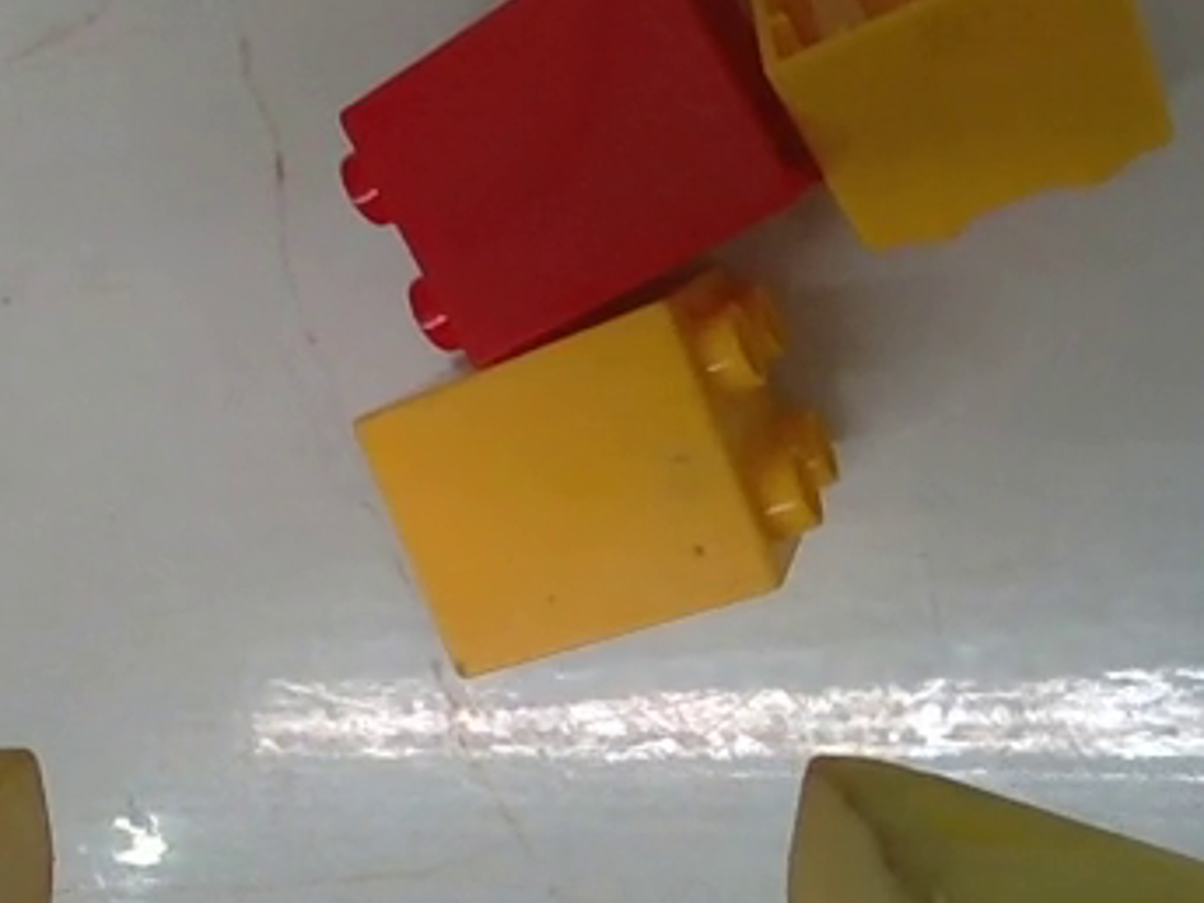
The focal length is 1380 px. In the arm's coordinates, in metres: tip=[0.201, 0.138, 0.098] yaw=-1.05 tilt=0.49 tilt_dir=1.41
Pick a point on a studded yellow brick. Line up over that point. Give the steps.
Studded yellow brick: pixel (593, 481)
Spot straight below the gripper: (620, 573)
Offset right in the image ≈ -0.003 m
Offset up in the image ≈ 0.009 m
Image right, in the arm's axes = (cos(yaw), sin(yaw)) = (cos(-1.05), sin(-1.05)) = (0.498, -0.867)
Image up, in the arm's axes = (-sin(yaw), cos(yaw)) = (0.867, 0.498)
Move = offset right × image right + offset up × image up = -0.003 × (0.498, -0.867) + 0.009 × (0.867, 0.498) = (0.006, 0.007) m
Goal = tip + move = (0.201, 0.138) + (0.006, 0.007) = (0.207, 0.145) m
Distance to move = √(0.006² + 0.007²) = 0.009 m
Lined up already (within 0.02 m)? 0.009 < 0.02, so yes
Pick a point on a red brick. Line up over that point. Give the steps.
Red brick: pixel (572, 183)
Spot straight below the gripper: (620, 573)
Offset right in the image ≈ -0.006 m
Offset up in the image ≈ 0.040 m
Image right, in the arm's axes = (cos(yaw), sin(yaw)) = (cos(-1.05), sin(-1.05)) = (0.498, -0.867)
Image up, in the arm's axes = (-sin(yaw), cos(yaw)) = (0.867, 0.498)
Move = offset right × image right + offset up × image up = -0.006 × (0.498, -0.867) + 0.040 × (0.867, 0.498) = (0.032, 0.025) m
Goal = tip + move = (0.201, 0.138) + (0.032, 0.025) = (0.233, 0.163) m
Distance to move = √(0.032² + 0.025²) = 0.041 m
Lined up already (within 0.02 m)? 0.041 ≥ 0.02, so no
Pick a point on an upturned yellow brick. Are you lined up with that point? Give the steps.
Upturned yellow brick: pixel (950, 12)
Spot straight below the gripper: (620, 573)
Offset right in the image ≈ 0.029 m
Offset up in the image ≈ 0.056 m
Image right, in the arm's axes = (cos(yaw), sin(yaw)) = (cos(-1.05), sin(-1.05)) = (0.498, -0.867)
Image up, in the arm's axes = (-sin(yaw), cos(yaw)) = (0.867, 0.498)
Move = offset right × image right + offset up × image up = 0.029 × (0.498, -0.867) + 0.056 × (0.867, 0.498) = (0.063, 0.003) m
Goal = tip + move = (0.201, 0.138) + (0.063, 0.003) = (0.264, 0.141) m
Distance to move = √(0.063² + 0.003²) = 0.063 m
Lined up (within 0.02 m)? 0.063 ≥ 0.02, so no
